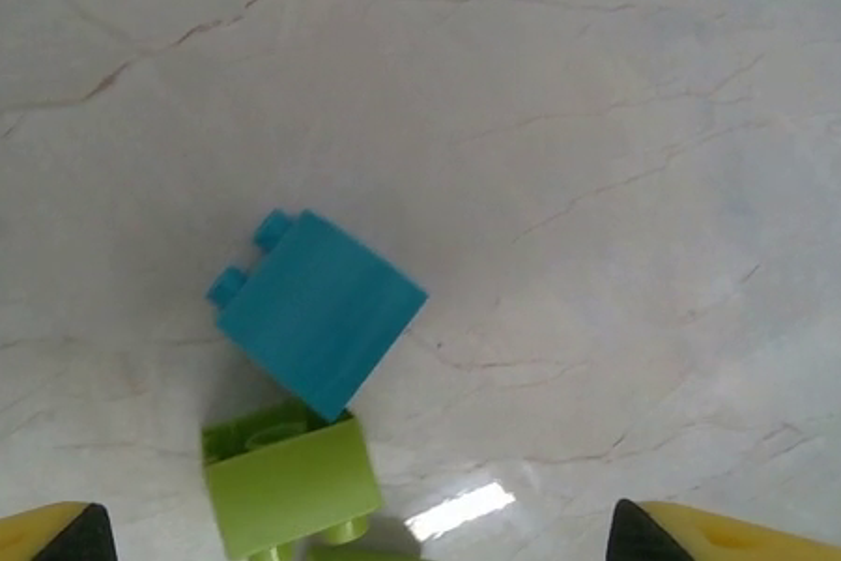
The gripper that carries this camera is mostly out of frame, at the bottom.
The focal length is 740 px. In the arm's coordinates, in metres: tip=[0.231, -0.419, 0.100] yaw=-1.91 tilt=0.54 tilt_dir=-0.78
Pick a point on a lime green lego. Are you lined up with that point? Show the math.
Lime green lego: pixel (288, 475)
Where the gripper would land: (295, 456)
Gap right in the picture: about -0.002 m
Gap up in the picture: about -0.004 m
Picture right, in the arm's axes = (cos(yaw), sin(yaw)) = (cos(-1.91), sin(-1.91)) = (-0.333, -0.943)
Picture up, in the arm's axes = (-sin(yaw), cos(yaw)) = (0.943, -0.333)
Move = gap right * picture right + gap up * picture up = -0.002 * (-0.333, -0.943) + (-0.004) * (0.943, -0.333) = (-0.003, 0.003) m
Goal = tip + move = (0.231, -0.419) + (-0.003, 0.003) = (0.228, -0.416) m
Length of the move = sqrt((-0.003)^2 + 0.003^2) = 0.004 m
Lined up (within 0.02 m)? 0.004 < 0.02, so yes
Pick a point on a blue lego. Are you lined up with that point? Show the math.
Blue lego: pixel (322, 307)
Where the gripper would land: (295, 456)
Gap right in the picture: about 0.006 m
Gap up in the picture: about 0.029 m
Picture right, in the arm's axes = (cos(yaw), sin(yaw)) = (cos(-1.91), sin(-1.91)) = (-0.333, -0.943)
Picture up, in the arm's axes = (-sin(yaw), cos(yaw)) = (0.943, -0.333)
Move = gap right * picture right + gap up * picture up = 0.006 * (-0.333, -0.943) + 0.029 * (0.943, -0.333) = (0.025, -0.015) m
Goal = tip + move = (0.231, -0.419) + (0.025, -0.015) = (0.256, -0.434) m
Length of the move = sqrt(0.025^2 + (-0.015)^2) = 0.029 m
Lined up (within 0.02 m)? 0.029 >= 0.02, so no
